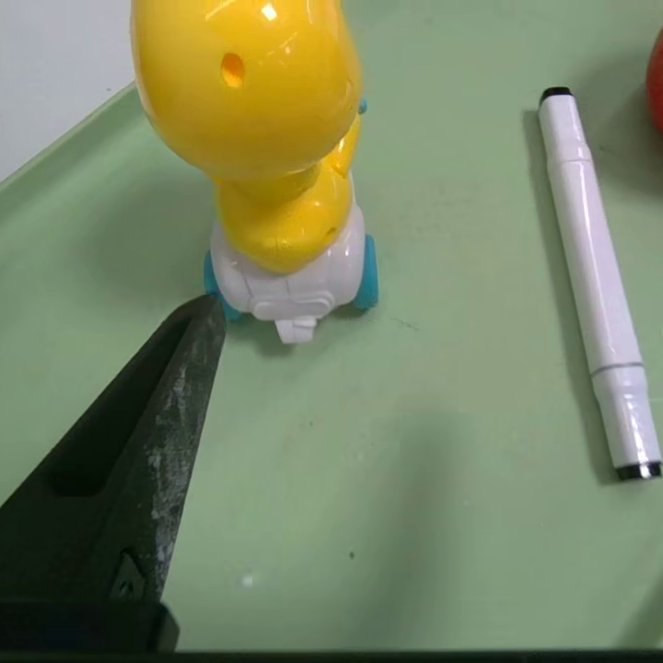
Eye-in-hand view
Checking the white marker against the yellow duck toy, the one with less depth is the yellow duck toy.
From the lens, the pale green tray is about 0.19 metres away.
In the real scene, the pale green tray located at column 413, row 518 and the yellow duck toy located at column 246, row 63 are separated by 0.14 metres, point to point.
